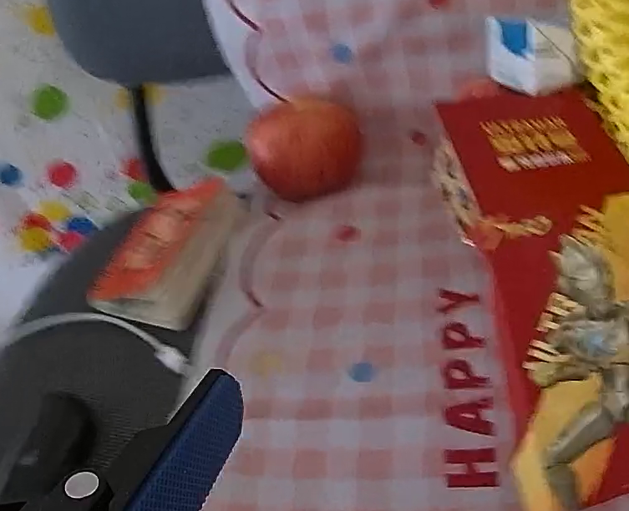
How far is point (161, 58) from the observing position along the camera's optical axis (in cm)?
36.0

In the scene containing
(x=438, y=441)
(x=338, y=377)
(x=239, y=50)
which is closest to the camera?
(x=438, y=441)

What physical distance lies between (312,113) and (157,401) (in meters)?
0.207

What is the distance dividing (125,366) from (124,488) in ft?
0.748

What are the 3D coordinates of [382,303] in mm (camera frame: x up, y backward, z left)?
(-26, -278, -37)

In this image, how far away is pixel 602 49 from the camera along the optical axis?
16.1 centimetres

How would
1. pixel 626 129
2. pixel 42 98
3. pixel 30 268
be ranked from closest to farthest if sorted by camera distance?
1. pixel 626 129
2. pixel 42 98
3. pixel 30 268

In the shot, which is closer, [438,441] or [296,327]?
[438,441]

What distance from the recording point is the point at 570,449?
16.0 centimetres

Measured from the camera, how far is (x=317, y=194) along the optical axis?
35.9 cm

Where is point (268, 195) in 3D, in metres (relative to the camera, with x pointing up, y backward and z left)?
(0.043, -0.378, 0.034)

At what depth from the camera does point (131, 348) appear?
29.6cm

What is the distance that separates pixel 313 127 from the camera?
0.335 m

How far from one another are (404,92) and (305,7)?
0.309 ft

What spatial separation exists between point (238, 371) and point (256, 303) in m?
0.048

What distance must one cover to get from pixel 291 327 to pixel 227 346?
0.039m

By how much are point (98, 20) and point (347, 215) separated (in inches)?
9.65

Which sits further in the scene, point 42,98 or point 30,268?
point 30,268

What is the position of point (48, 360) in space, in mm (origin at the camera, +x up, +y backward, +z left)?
(-67, -298, 176)

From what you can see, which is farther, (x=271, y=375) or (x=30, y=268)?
(x=30, y=268)

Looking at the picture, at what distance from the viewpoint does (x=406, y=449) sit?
0.214 metres

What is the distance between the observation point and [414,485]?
201 millimetres

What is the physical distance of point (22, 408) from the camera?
0.902 feet
